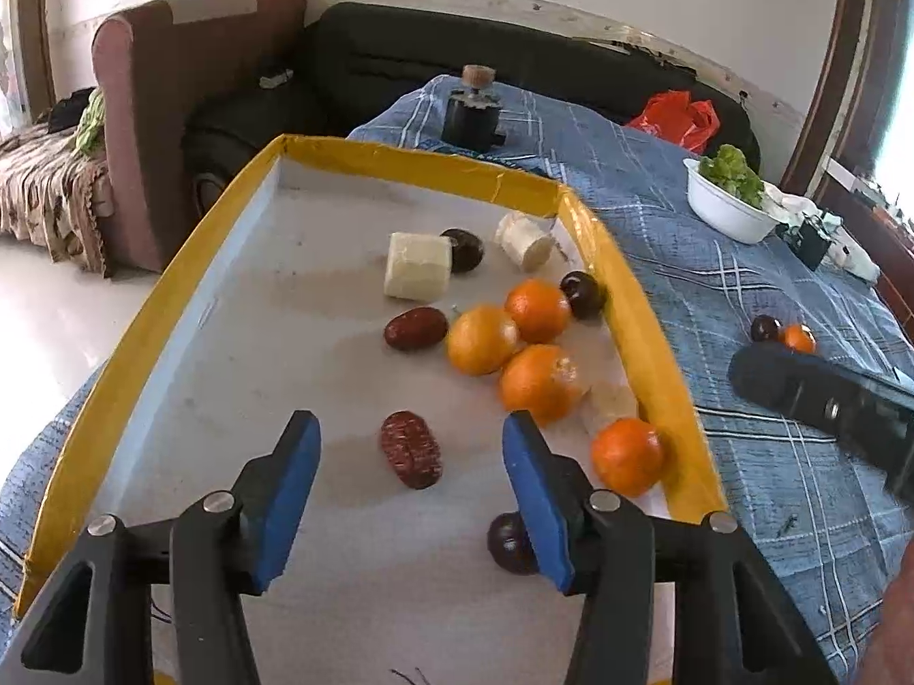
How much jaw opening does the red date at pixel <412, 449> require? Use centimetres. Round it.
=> ~2 centimetres
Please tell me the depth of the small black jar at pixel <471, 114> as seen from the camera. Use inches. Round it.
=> ~16 inches
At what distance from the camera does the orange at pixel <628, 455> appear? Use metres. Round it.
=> ~0.15 metres
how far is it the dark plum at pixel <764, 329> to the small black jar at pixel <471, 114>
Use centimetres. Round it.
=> ~35 centimetres
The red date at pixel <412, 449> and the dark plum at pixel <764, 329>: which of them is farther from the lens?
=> the dark plum
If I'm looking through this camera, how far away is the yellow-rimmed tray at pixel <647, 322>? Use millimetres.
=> ~198 millimetres
